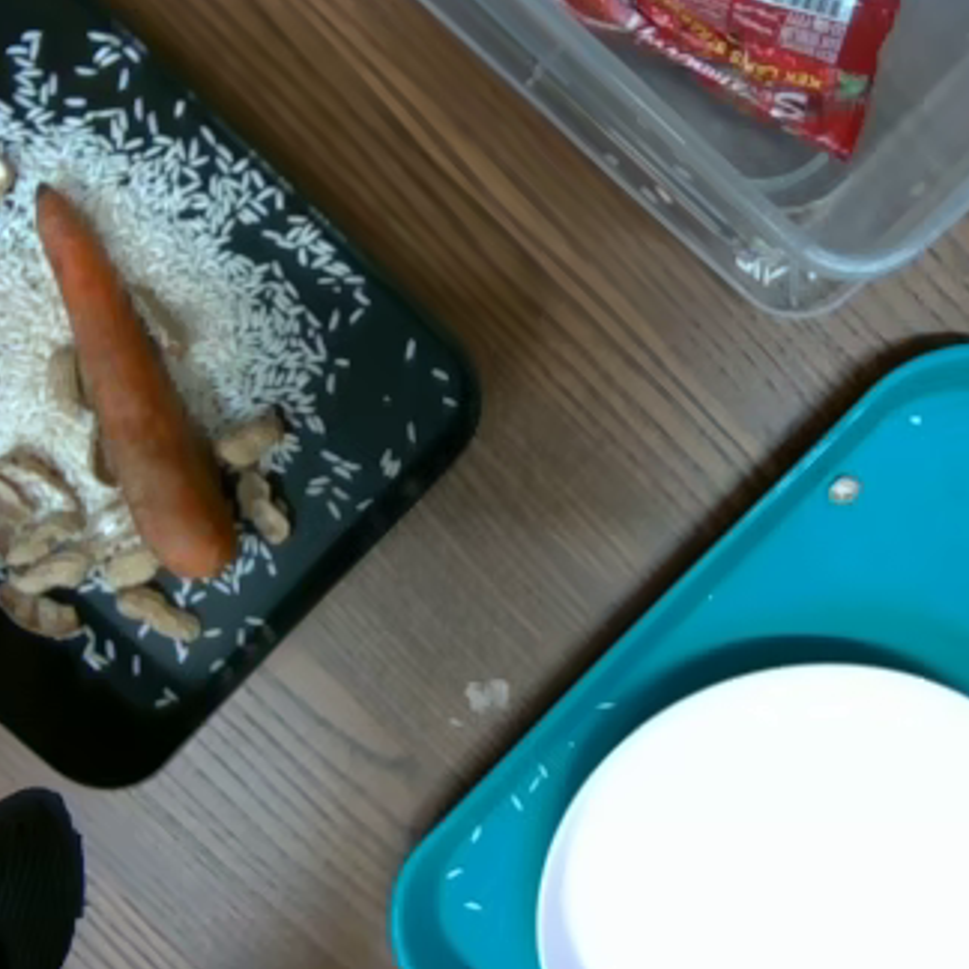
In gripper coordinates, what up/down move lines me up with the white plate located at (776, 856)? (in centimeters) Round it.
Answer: 18 down
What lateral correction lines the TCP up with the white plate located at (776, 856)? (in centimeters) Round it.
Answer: 8 right
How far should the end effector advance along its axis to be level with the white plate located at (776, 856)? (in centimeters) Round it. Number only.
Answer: 18
